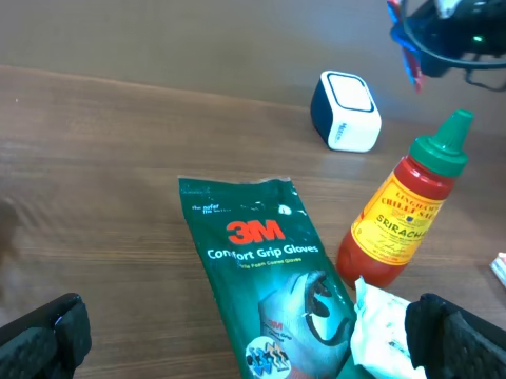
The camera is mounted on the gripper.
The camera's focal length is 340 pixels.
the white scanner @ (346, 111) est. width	11.5 cm
